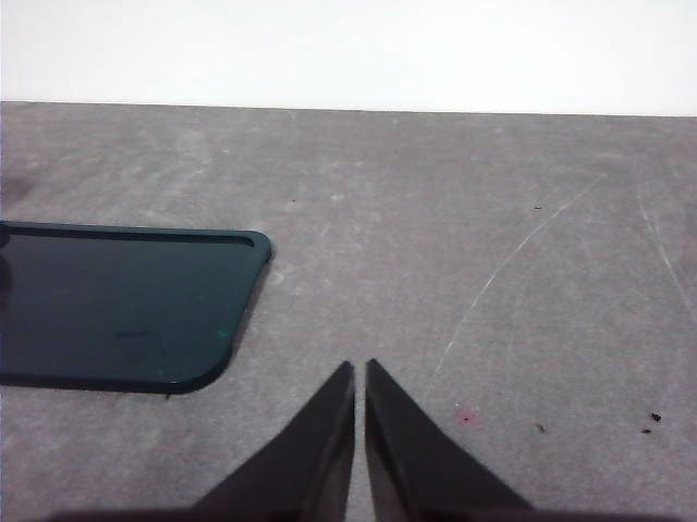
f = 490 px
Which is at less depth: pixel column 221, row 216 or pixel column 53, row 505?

Pixel column 53, row 505.

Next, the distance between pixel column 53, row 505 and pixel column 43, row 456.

Roughly 30 mm.

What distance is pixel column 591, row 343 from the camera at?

Roughly 301 mm.

